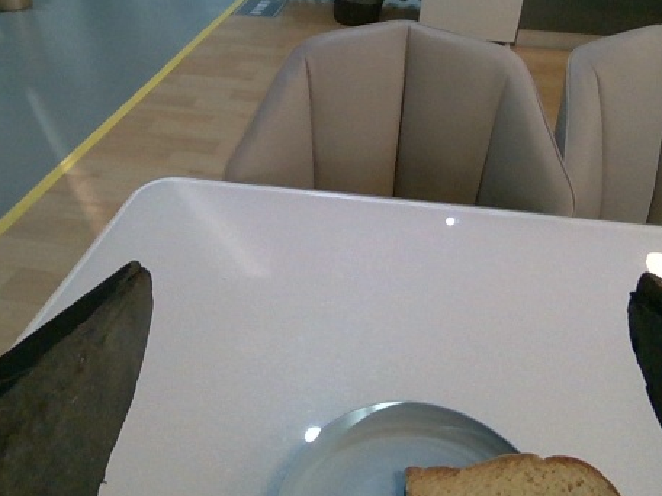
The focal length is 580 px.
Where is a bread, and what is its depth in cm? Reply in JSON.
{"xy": [517, 483], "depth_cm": 38.3}
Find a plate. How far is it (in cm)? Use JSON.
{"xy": [357, 453], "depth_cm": 43.5}
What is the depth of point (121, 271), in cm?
9.3
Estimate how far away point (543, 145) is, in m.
0.76
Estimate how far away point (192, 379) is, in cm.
50.8
